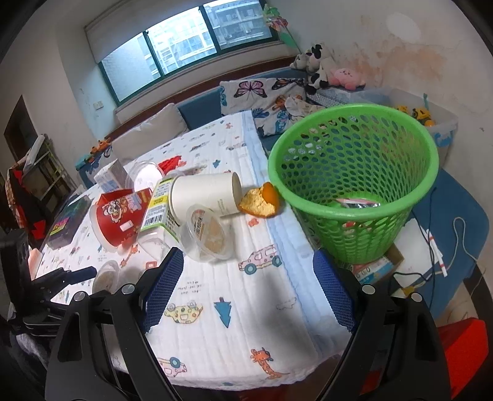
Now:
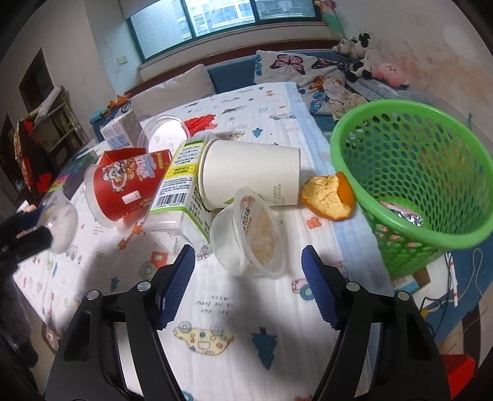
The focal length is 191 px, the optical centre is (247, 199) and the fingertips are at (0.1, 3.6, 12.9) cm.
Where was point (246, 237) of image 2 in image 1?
[201, 237]
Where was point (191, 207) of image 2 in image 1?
[167, 223]
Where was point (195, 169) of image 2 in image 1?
[167, 198]
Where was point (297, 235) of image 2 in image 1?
[241, 232]
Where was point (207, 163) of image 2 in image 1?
[174, 194]
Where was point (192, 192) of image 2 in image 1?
[166, 214]
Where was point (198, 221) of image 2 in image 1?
[173, 233]
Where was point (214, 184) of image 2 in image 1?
[180, 206]
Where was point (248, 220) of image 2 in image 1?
[201, 225]
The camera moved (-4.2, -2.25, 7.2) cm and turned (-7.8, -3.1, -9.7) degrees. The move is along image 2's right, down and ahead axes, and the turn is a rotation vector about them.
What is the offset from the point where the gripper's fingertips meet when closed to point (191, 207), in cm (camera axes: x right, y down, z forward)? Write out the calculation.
In image 1: (167, 223)
Lens distortion: small
Without the rotation = (167, 223) rotated by (7.8, 3.1, 9.7) degrees = (178, 184)
Disparity in y = 184 - 207 = -23 px
Pixels from centre = 184 - 199 = -15 px
Depth = (focal length × move down - pixels from centre × move ahead) / disparity = (191 × (-2.25) - (-15) × 7.2) / (-23) = (-429.75 - (-108)) / (-23) = -321.75 / (-23) = 14.0 cm
Right of the camera ≈ -4.3 cm
Down from the camera ≈ 0.6 cm
From the fingertips = (right, down, depth) - fingertips = (-4.3, 0.6, 14.0) - (0.1, 3.6, 12.9) = (-4.4, -3.0, 1.1) cm
Between the fingers? no
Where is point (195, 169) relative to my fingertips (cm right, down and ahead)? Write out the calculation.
In image 1: (167, 198)
Lens distortion: too large to triangulate
Depth ≈ 16.9 cm
Right of the camera ≈ -4.8 cm
Down from the camera ≈ -2.8 cm
From the fingertips = (right, down, depth) - fingertips = (-4.8, -2.8, 16.9) - (0.1, 3.6, 12.9) = (-4.9, -6.4, 4.0) cm
Between the fingers? no
